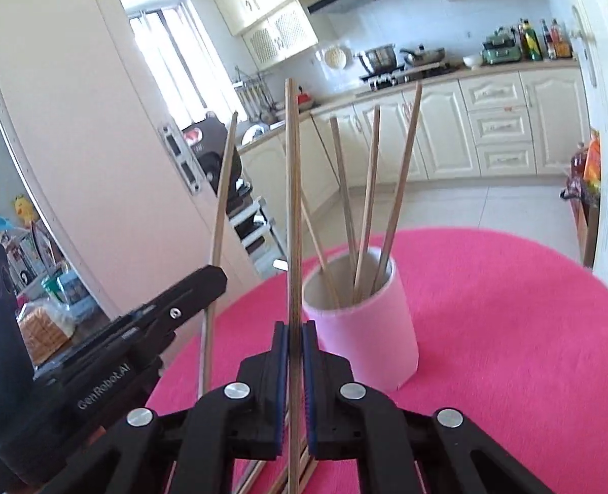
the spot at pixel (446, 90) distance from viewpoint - 165.6 cm
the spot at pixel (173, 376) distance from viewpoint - 37.8 cm
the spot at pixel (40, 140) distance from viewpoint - 32.7 cm
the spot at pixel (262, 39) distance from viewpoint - 244.6 cm
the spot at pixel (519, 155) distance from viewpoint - 159.4 cm
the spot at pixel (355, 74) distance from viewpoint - 245.7 cm
